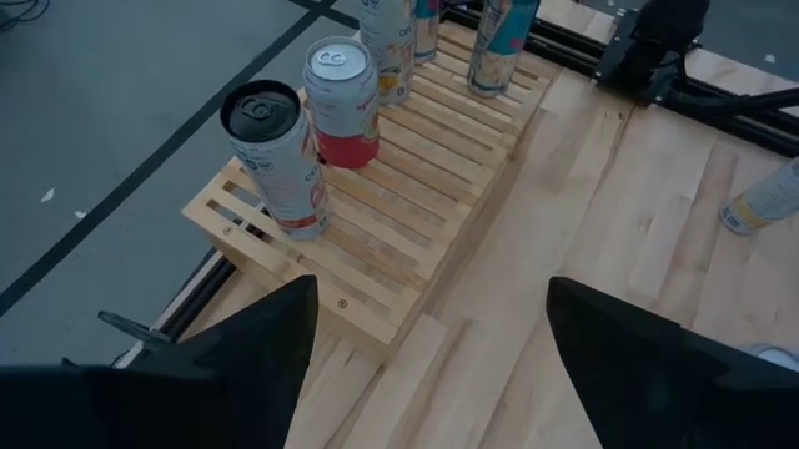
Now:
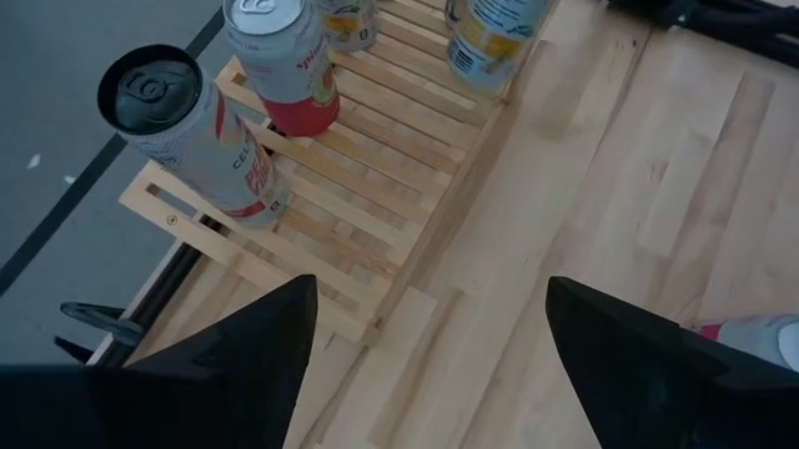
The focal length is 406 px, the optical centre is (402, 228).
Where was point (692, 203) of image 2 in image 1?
[675, 252]
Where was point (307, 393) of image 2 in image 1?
[323, 409]
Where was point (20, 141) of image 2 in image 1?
[38, 176]
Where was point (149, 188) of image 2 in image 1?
[209, 203]
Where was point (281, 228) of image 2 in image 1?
[322, 242]
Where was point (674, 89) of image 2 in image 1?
[656, 155]
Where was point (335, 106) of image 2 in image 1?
[376, 144]
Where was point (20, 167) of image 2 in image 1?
[36, 199]
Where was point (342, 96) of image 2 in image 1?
[380, 137]
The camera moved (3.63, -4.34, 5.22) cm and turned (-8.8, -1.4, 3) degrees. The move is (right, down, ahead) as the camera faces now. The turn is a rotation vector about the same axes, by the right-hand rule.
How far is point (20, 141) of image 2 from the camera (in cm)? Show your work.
Match in image 1: (38, 176)
Lens distortion: small
With the camera's turn undone = (38, 176) rotated by (8.8, 1.4, -3) degrees = (42, 132)
Disparity in x = 42 - 20 = 22 px
Pixels from centre = 42 - 402 = -360 px
Depth = (focal length * move right - pixels from centre * move ahead) / disparity = (406 * 3.63 - (-360) * 5.22) / 22 = (1473.78 - (-1879.2)) / 22 = 3352.98 / 22 = 152.4 cm
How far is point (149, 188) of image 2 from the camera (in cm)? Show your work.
Match in image 1: (209, 203)
Lens distortion: small
With the camera's turn undone = (209, 203) rotated by (8.8, 1.4, -3) degrees = (215, 150)
Disparity in x = 215 - 149 = 66 px
Pixels from centre = 215 - 402 = -187 px
Depth = (focal length * move right - pixels from centre * move ahead) / disparity = (406 * 3.63 - (-187) * 5.22) / 66 = (1473.78 - (-976.14)) / 66 = 2449.92 / 66 = 37.1 cm
